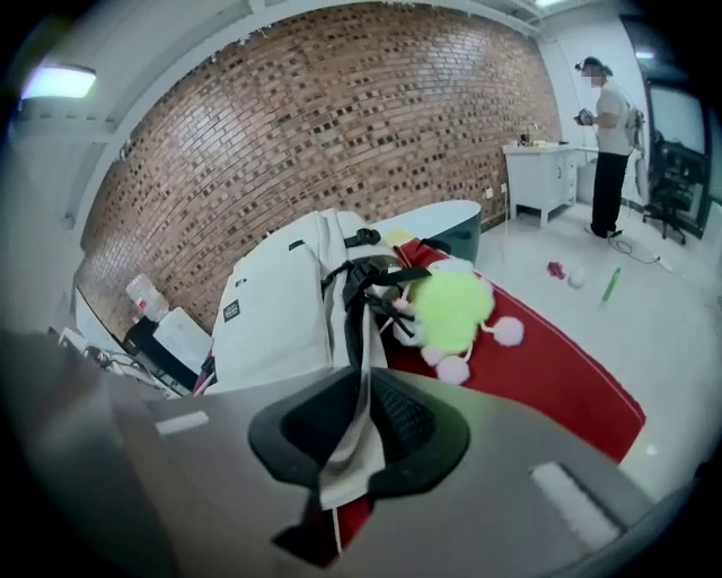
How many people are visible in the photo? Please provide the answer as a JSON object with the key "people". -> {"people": 1}
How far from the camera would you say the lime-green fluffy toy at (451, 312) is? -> Around 16.2 cm
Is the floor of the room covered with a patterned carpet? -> No, the floor is plain, white and glossy.
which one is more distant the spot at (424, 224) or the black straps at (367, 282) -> The spot at (424, 224)
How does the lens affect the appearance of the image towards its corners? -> The wide-angle lens produces strong curved distortion, and the corners of the image are darkened to black.
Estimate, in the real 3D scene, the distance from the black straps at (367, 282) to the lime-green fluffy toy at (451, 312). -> Around 9.2 cm
